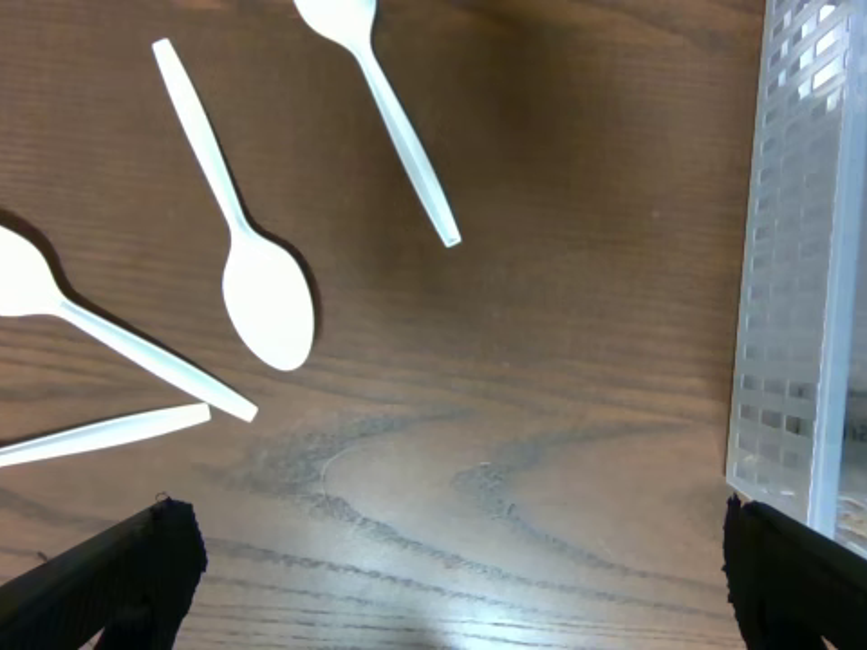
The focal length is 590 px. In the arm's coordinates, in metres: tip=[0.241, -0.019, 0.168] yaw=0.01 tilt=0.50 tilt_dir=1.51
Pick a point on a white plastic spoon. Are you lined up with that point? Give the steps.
White plastic spoon: pixel (336, 26)
Spot straight below the gripper: (442, 412)
Offset right in the image ~ -0.053 m
Offset up in the image ~ 0.184 m
Image right, in the arm's axes = (cos(yaw), sin(yaw)) = (cos(0.01), sin(0.01)) = (1.000, 0.010)
Image up, in the arm's axes = (-sin(yaw), cos(yaw)) = (-0.010, 1.000)
Move = offset right * image right + offset up * image up = -0.053 * (1.000, 0.010) + 0.184 * (-0.010, 1.000) = (-0.055, 0.183) m
New position = tip + move = (0.241, -0.019) + (-0.055, 0.183) = (0.186, 0.164) m
Distance to move = sqrt((-0.055)**2 + 0.183**2) = 0.191 m
Lined up (within 0.02 m)? 0.191 >= 0.02, so no
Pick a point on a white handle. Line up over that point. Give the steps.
White handle: pixel (139, 351)
Spot straight below the gripper: (442, 412)
Offset right in the image ~ -0.143 m
Offset up in the image ~ 0.027 m
Image right, in the arm's axes = (cos(yaw), sin(yaw)) = (cos(0.01), sin(0.01)) = (1.000, 0.010)
Image up, in the arm's axes = (-sin(yaw), cos(yaw)) = (-0.010, 1.000)
Move = offset right * image right + offset up * image up = -0.143 * (1.000, 0.010) + 0.027 * (-0.010, 1.000) = (-0.143, 0.026) m
New position = tip + move = (0.241, -0.019) + (-0.143, 0.026) = (0.098, 0.007) m
Distance to move = sqrt((-0.143)**2 + 0.026**2) = 0.145 m
Lined up already (within 0.02 m)? 0.145 >= 0.02, so no
